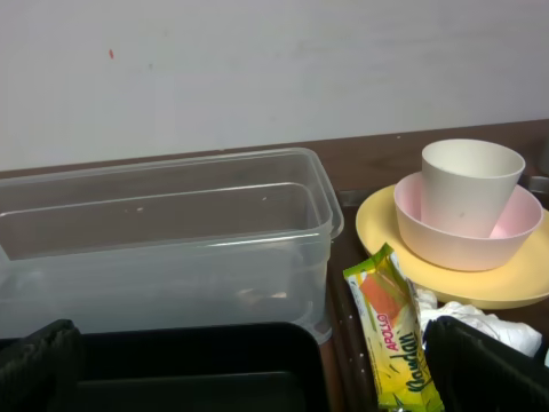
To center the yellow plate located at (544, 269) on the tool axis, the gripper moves 24 centimetres right and 11 centimetres down.
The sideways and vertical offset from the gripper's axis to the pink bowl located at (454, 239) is 16 centimetres right and 8 centimetres down.
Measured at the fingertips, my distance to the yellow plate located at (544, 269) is 32 centimetres.
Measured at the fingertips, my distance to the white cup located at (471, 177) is 26 centimetres.
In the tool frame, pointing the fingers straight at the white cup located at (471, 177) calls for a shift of 17 centimetres right and 3 centimetres down.
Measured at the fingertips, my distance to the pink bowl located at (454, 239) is 25 centimetres.
